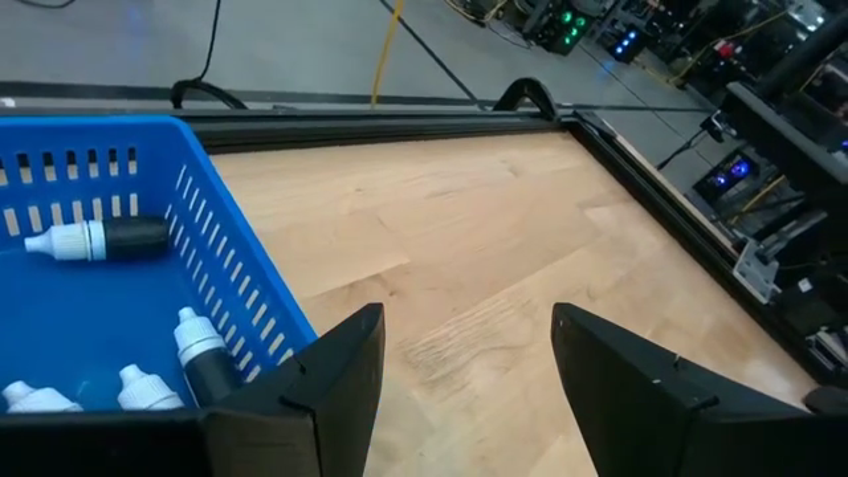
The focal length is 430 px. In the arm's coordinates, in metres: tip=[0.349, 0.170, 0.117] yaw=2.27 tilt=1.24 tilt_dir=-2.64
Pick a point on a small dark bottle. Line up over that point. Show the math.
Small dark bottle: pixel (213, 378)
Going straight down, the gripper lands at: (310, 472)
Error right in the image ≈ -0.050 m
Error up in the image ≈ 0.020 m
Image right, in the arm's axes = (cos(yaw), sin(yaw)) = (cos(2.27), sin(2.27)) = (-0.644, 0.765)
Image up, in the arm's axes = (-sin(yaw), cos(yaw)) = (-0.765, -0.644)
Move = error right × image right + error up × image up = -0.050 × (-0.644, 0.765) + 0.020 × (-0.765, -0.644) = (0.017, -0.051) m
Goal = tip + move = (0.349, 0.170) + (0.017, -0.051) = (0.366, 0.119) m
Distance to move = √(0.017² + (-0.051)²) = 0.054 m
Lined up already (within 0.02 m)? 0.054 ≥ 0.02, so no
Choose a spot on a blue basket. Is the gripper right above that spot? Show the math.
Blue basket: pixel (93, 167)
Going straight down, the gripper lands at: (310, 472)
Error right in the image ≈ -0.127 m
Error up in the image ≈ 0.084 m
Image right, in the arm's axes = (cos(yaw), sin(yaw)) = (cos(2.27), sin(2.27)) = (-0.644, 0.765)
Image up, in the arm's axes = (-sin(yaw), cos(yaw)) = (-0.765, -0.644)
Move = error right × image right + error up × image up = -0.127 × (-0.644, 0.765) + 0.084 × (-0.765, -0.644) = (0.018, -0.151) m
Goal = tip + move = (0.349, 0.170) + (0.018, -0.151) = (0.367, 0.019) m
Distance to move = √(0.018² + (-0.151)²) = 0.152 m
Lined up (within 0.02 m)? 0.152 ≥ 0.02, so no
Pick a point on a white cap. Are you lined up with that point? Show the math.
White cap: pixel (146, 395)
Going straight down, the gripper lands at: (310, 472)
Error right in the image ≈ -0.070 m
Error up in the image ≈ 0.009 m
Image right, in the arm's axes = (cos(yaw), sin(yaw)) = (cos(2.27), sin(2.27)) = (-0.644, 0.765)
Image up, in the arm's axes = (-sin(yaw), cos(yaw)) = (-0.765, -0.644)
Move = error right × image right + error up × image up = -0.070 × (-0.644, 0.765) + 0.009 × (-0.765, -0.644) = (0.038, -0.059) m
Goal = tip + move = (0.349, 0.170) + (0.038, -0.059) = (0.387, 0.111) m
Distance to move = √(0.038² + (-0.059)²) = 0.070 m
Lined up (within 0.02 m)? 0.070 ≥ 0.02, so no
